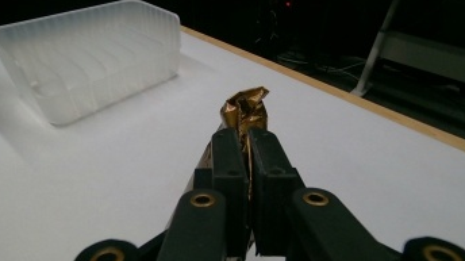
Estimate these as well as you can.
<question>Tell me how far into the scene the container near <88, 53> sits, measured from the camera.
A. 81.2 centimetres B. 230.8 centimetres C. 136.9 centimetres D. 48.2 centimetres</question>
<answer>D</answer>
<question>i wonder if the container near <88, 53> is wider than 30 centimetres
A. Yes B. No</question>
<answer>B</answer>
